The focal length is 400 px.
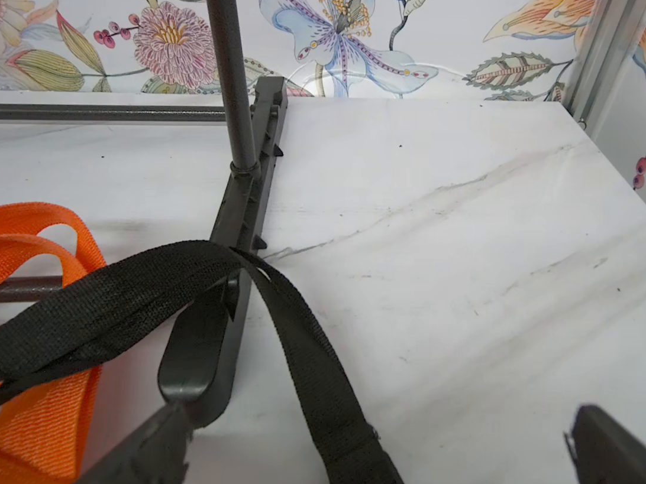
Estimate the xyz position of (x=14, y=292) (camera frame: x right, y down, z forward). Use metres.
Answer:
(-0.167, 0.024, 0.249)

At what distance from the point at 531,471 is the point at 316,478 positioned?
9.6 cm

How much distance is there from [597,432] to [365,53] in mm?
434

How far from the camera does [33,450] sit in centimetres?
17.4

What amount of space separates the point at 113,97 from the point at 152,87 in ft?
0.183

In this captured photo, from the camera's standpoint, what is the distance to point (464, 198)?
30.3 centimetres

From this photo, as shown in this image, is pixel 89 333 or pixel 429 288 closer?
pixel 89 333

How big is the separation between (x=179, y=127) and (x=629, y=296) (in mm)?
380

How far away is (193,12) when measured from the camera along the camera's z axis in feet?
1.394

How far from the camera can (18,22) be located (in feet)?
1.435

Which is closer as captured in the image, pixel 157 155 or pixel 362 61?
pixel 157 155

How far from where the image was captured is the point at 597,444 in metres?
0.083

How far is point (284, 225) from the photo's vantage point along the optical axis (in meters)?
0.290

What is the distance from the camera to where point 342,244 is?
27.4 cm

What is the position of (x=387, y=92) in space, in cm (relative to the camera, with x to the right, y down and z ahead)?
(7.9, -16.9, 46.0)

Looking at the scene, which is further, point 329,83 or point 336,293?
point 329,83

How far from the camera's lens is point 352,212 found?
296 millimetres
